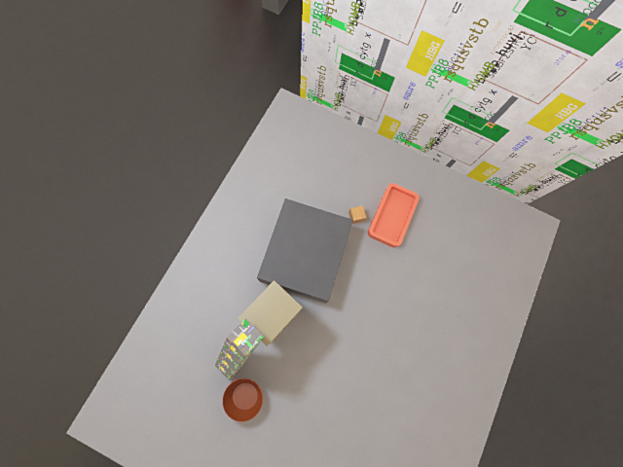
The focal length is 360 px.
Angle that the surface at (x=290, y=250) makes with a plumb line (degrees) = 90
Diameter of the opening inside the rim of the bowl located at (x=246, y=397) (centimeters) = 7.9
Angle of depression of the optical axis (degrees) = 75
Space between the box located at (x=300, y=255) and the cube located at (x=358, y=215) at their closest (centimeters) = 1.3
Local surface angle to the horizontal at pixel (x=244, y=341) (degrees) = 23
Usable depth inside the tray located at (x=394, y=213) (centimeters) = 1.4
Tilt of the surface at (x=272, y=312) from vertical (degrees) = 90
